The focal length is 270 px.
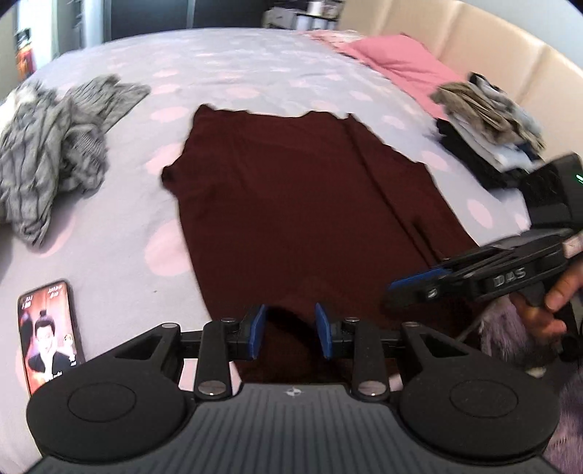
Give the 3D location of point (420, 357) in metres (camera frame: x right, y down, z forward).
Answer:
(0.038, 0.034, 0.070)

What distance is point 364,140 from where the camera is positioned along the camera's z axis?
1.456 ft

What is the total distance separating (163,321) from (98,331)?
6.7 cm

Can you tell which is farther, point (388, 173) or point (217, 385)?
point (388, 173)

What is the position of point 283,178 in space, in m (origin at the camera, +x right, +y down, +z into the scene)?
(-0.012, -0.084, 0.347)

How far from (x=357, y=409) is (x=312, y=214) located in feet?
0.90

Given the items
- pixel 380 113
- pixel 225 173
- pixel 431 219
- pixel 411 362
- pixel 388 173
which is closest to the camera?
pixel 411 362

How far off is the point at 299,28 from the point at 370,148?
5.758 feet

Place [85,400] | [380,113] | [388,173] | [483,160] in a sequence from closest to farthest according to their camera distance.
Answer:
[85,400]
[388,173]
[483,160]
[380,113]

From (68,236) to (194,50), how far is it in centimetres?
86.3

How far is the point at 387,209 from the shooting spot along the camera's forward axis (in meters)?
0.36

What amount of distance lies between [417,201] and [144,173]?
395 mm

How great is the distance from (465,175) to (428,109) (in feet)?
1.26

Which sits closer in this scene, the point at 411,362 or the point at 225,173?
the point at 411,362

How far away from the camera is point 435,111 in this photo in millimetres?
735

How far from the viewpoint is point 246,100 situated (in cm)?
50.3

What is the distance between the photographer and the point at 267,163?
1.178 ft

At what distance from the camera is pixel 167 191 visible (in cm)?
30.3

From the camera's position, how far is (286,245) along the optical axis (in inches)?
10.91

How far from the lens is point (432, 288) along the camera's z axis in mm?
173

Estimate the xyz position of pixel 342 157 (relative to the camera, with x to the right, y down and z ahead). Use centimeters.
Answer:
(7.9, -13.6, 41.2)

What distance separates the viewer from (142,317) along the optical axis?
0.21 m

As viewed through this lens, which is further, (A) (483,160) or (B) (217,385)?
(A) (483,160)
